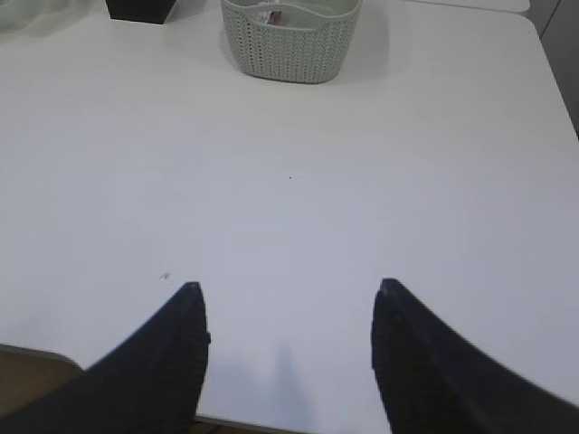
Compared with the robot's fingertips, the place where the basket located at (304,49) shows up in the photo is higher.
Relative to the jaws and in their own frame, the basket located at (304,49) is 1.0 inches to the right, 0.9 inches up and 15.7 inches forward.
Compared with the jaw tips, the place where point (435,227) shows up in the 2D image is higher.
